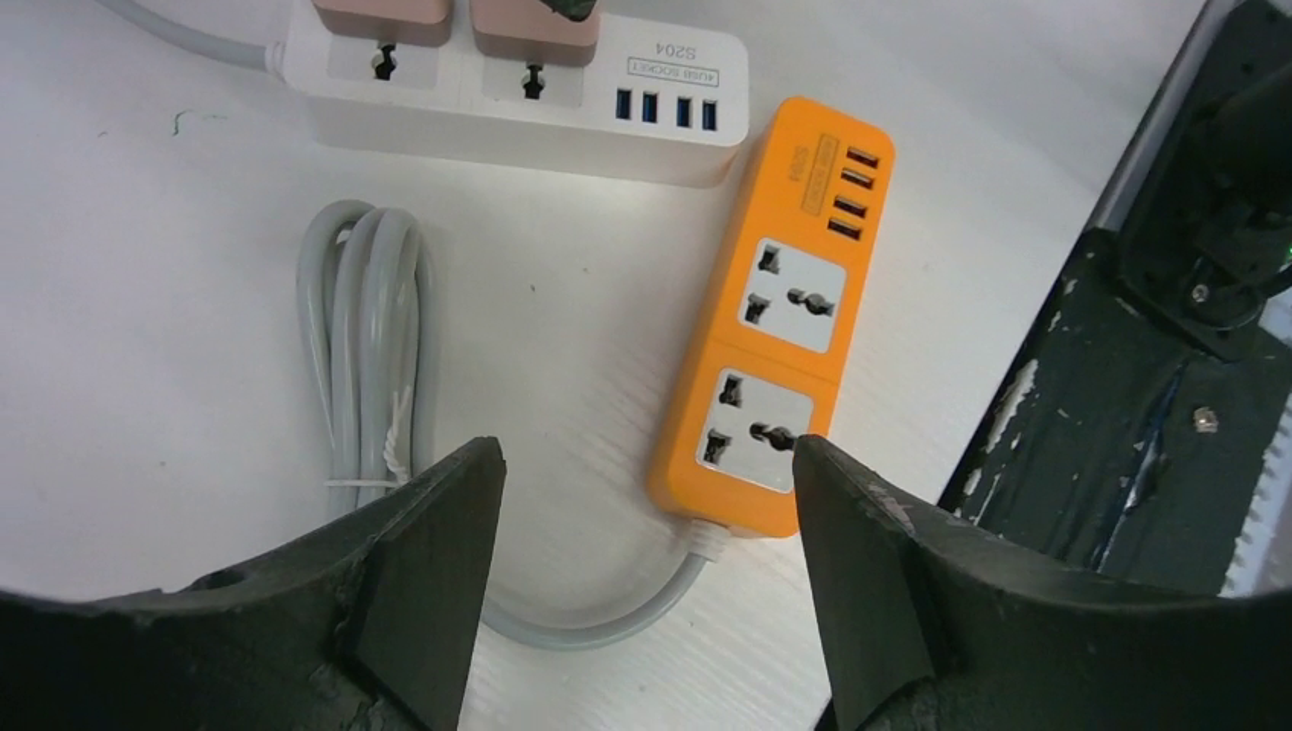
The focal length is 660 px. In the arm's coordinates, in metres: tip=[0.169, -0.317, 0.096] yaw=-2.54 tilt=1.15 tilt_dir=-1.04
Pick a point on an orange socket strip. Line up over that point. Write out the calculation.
Orange socket strip: pixel (761, 376)
Spot straight below the gripper: (610, 483)
Offset right in the picture ≈ 0.046 m
Offset up in the picture ≈ 0.032 m
Picture right, in the arm's axes = (cos(yaw), sin(yaw)) = (cos(-2.54), sin(-2.54)) = (-0.824, -0.566)
Picture up, in the arm's axes = (-sin(yaw), cos(yaw)) = (0.566, -0.824)
Move = offset right × picture right + offset up × picture up = 0.046 × (-0.824, -0.566) + 0.032 × (0.566, -0.824) = (-0.020, -0.052) m
Goal = tip + move = (0.169, -0.317) + (-0.020, -0.052) = (0.149, -0.369) m
Length of the move = √((-0.020)² + (-0.052)²) = 0.056 m
Lined up already (within 0.02 m)? 0.056 ≥ 0.02, so no
